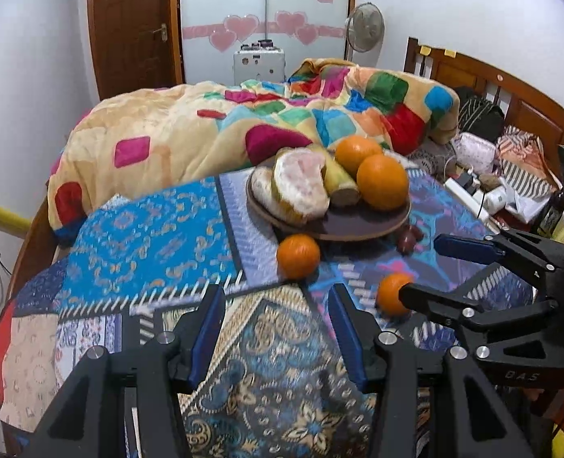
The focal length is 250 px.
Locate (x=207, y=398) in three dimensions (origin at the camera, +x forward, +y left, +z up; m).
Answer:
(0.135, 0.049, -0.115)

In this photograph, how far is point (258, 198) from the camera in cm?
25.4

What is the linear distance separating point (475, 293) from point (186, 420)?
273mm

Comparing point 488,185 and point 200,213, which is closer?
point 200,213

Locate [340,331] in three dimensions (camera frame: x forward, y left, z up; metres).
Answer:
(0.094, -0.024, -0.042)

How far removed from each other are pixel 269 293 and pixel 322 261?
0.059 metres

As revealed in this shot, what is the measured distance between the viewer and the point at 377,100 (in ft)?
2.303

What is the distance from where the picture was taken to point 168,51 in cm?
181.0

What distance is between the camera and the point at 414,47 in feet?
3.877

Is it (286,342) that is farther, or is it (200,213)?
(200,213)

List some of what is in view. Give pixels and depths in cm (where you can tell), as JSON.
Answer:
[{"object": "wooden headboard", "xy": [521, 99]}, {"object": "dark round plate", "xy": [362, 229]}, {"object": "peeled pomelo", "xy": [301, 184], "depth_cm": 22.5}, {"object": "colourful blanket", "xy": [236, 126], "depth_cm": 48.9}]

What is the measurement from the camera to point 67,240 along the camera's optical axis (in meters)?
0.459

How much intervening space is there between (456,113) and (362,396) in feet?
2.779

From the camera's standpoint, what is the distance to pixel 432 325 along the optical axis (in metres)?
0.170

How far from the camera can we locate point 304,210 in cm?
20.8

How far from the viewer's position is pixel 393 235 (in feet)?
0.821

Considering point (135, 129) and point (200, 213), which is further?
point (135, 129)

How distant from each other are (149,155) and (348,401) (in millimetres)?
547
